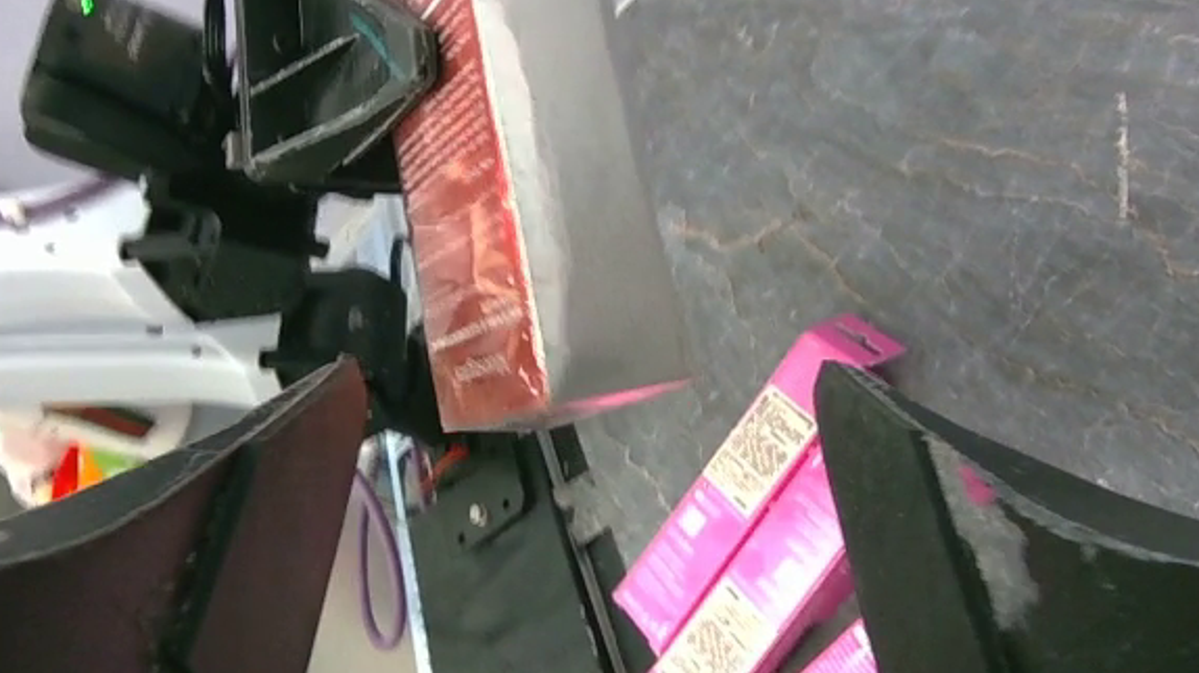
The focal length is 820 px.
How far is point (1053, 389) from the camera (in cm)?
33.7
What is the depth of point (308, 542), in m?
0.121
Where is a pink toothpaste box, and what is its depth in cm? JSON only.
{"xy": [717, 513], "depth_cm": 37.5}
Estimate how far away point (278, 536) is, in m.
0.109
